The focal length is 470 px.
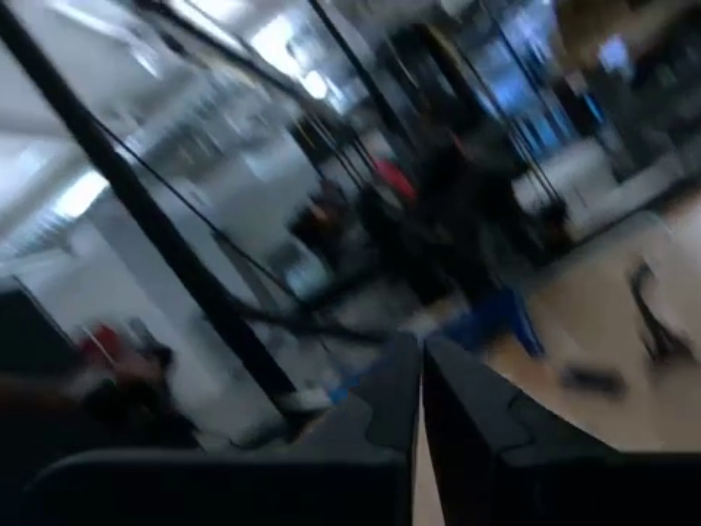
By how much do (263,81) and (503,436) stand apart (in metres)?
3.976

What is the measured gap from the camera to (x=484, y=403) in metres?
0.069

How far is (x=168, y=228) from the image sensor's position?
0.756 meters

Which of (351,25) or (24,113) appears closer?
(351,25)

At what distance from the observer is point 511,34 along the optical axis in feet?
9.507

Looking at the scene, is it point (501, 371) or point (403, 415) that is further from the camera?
point (501, 371)

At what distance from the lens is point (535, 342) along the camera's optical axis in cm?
51.7

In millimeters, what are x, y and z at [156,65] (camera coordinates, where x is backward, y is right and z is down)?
(-3826, -1518, -1558)

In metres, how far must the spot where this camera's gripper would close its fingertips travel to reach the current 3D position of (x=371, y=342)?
0.637

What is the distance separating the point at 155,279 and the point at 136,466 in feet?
15.514

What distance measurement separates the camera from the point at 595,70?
6.876 ft

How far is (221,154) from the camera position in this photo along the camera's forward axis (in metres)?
4.089

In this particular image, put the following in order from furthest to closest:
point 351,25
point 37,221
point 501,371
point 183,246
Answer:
1. point 37,221
2. point 351,25
3. point 183,246
4. point 501,371

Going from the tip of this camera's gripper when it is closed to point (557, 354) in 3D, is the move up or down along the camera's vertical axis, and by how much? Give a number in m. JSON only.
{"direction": "down", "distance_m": 0.077}

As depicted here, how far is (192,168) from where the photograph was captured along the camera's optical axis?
4126 millimetres

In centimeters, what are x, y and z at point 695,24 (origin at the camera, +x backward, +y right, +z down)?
(-205.9, 155.9, -107.8)

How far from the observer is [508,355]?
0.556m

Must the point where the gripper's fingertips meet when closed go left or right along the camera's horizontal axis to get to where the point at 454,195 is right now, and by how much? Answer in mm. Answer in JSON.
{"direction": "right", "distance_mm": 107}

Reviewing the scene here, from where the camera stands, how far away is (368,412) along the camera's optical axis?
0.067 m

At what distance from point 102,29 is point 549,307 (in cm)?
360.2

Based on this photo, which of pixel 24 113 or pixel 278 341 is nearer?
pixel 278 341

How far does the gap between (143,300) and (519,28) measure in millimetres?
3803

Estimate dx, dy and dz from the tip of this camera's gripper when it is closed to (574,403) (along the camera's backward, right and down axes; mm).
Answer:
(-297, 180, 104)

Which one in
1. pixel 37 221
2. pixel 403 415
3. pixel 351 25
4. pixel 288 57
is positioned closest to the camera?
pixel 403 415

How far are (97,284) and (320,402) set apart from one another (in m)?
4.389

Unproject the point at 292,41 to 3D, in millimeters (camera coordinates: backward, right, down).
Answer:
(-3707, -440, -1708)

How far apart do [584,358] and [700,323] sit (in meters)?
0.103
